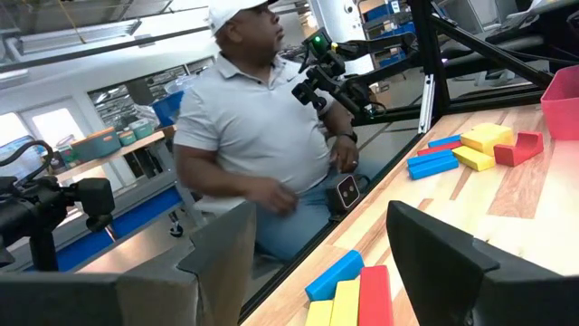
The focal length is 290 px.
**Question:** Please report the distance between the lens and the seated person seen at (253, 136). I need it in mm.
**Answer:** 691 mm from the camera.

**Question:** Please report the distance between the lens and the point at (185, 267). I need it in mm.
**Answer:** Depth: 61 mm.

**Question:** Tell me the distance from the viewpoint to the point at (232, 260). I need it in mm.
**Answer:** 78 mm, roughly.

